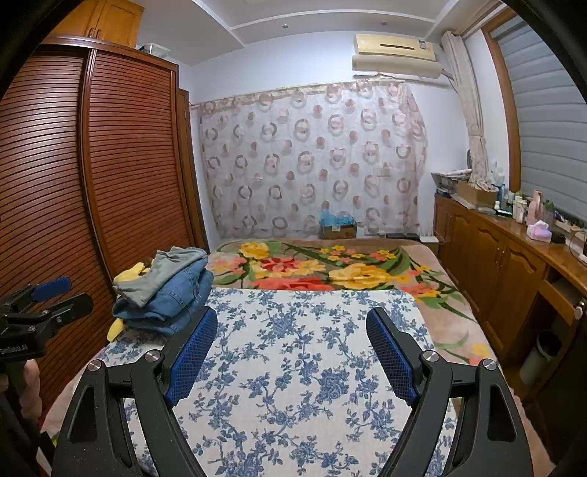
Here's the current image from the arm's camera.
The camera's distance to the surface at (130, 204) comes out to 0.9 meters.
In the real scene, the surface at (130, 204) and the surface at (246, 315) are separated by 0.9 meters, point to point.
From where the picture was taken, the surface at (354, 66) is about 1.5 meters away.
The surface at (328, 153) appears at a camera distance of 2.0 meters.
